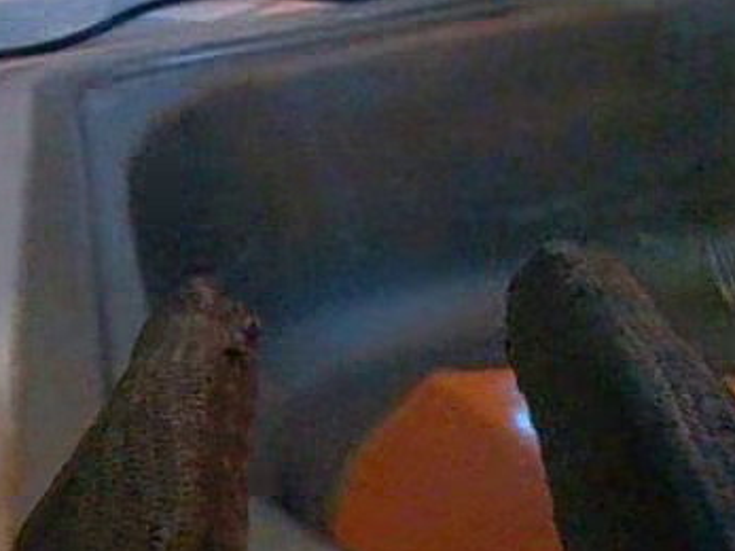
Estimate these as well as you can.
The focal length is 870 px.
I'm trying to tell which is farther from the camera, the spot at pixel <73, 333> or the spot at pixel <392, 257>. The spot at pixel <392, 257>
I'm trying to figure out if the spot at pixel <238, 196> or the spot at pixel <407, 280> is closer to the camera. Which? The spot at pixel <238, 196>
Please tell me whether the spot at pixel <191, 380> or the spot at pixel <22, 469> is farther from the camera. The spot at pixel <22, 469>
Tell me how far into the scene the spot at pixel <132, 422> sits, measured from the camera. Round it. Roughly 7cm
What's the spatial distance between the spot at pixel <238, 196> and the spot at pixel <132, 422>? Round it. Roughly 34cm
